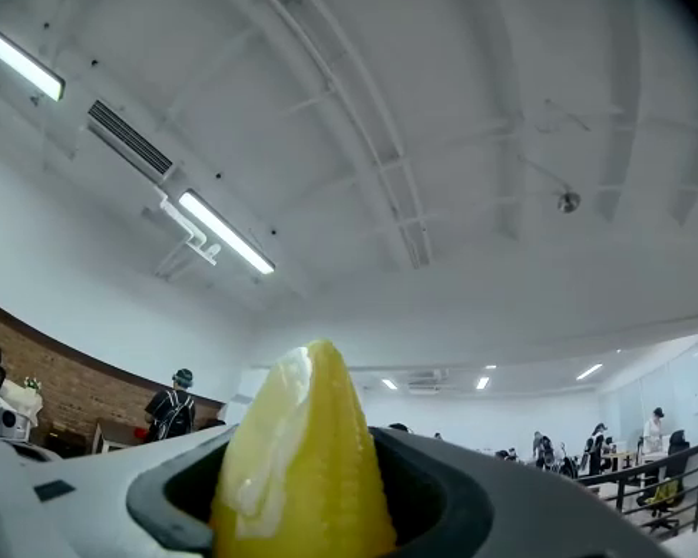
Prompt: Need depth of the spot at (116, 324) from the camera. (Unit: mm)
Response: 1681 mm.

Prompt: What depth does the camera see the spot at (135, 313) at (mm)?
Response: 1920 mm.

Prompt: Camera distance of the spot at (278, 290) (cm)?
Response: 334.9 cm.

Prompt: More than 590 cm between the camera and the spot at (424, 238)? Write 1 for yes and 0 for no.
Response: 0

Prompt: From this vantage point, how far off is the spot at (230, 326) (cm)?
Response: 316.8 cm.

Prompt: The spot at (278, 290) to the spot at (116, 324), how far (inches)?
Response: 92.1 in.

